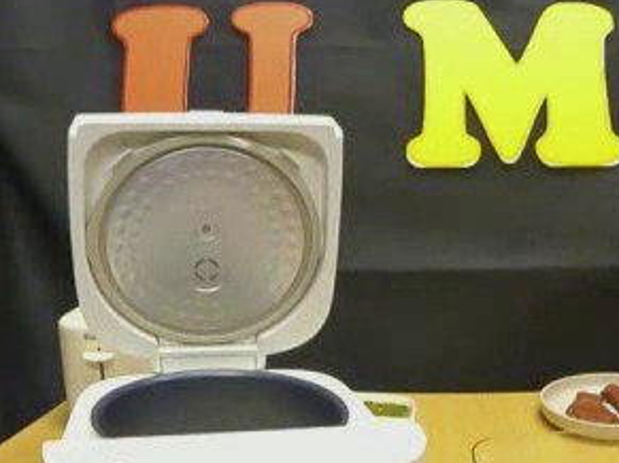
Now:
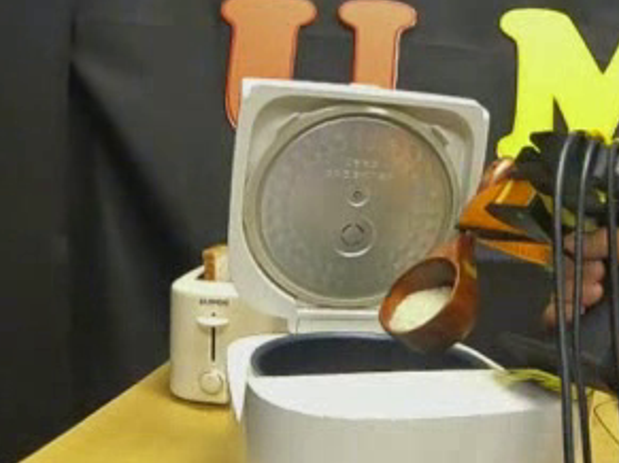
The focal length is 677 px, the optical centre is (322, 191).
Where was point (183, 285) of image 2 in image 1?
[70, 321]
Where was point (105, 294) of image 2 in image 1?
[22, 322]
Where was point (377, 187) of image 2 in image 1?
[228, 219]
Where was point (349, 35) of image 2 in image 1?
[244, 42]
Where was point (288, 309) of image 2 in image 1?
[148, 348]
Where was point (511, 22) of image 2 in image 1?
[416, 15]
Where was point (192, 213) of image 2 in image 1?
hidden
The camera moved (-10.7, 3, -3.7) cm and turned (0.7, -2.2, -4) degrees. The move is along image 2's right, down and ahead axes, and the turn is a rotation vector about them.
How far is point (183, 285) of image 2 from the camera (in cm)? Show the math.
Match in image 1: (70, 321)
Lens distortion: too large to triangulate
Estimated depth: about 72.8 cm
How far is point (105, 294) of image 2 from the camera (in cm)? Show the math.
Match in image 1: (22, 322)
Lens distortion: too large to triangulate
Estimated depth: about 105.0 cm
